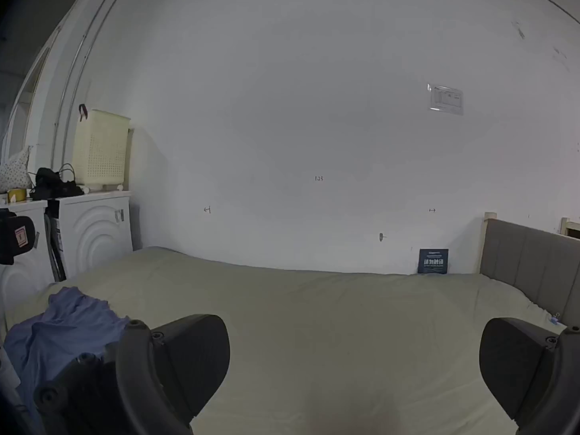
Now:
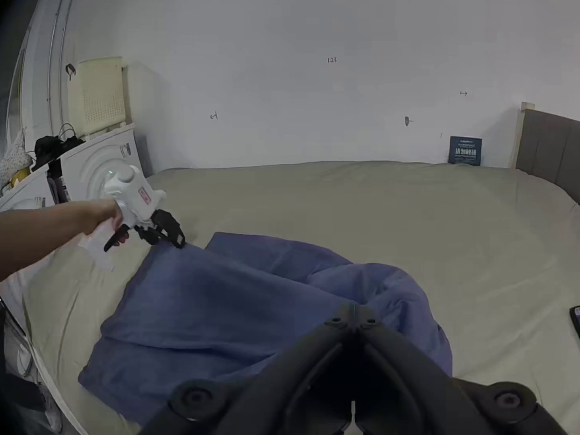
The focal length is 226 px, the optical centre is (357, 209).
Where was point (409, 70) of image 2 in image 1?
[385, 191]
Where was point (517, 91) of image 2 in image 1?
[481, 202]
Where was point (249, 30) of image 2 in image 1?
[249, 136]
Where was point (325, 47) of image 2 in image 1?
[314, 166]
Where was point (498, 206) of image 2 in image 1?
[457, 317]
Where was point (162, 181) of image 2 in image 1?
[152, 259]
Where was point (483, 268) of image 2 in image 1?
[438, 374]
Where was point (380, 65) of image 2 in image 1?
[360, 186]
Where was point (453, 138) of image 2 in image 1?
[422, 251]
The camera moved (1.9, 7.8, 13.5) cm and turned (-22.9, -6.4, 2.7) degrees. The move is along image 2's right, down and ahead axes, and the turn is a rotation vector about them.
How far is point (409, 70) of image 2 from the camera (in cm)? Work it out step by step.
Same point in image 1: (385, 191)
Lens distortion: too large to triangulate
Estimated depth ≈ 86.3 cm
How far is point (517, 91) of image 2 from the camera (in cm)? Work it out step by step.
Same point in image 1: (481, 202)
Lens distortion: too large to triangulate
Estimated depth ≈ 85.8 cm
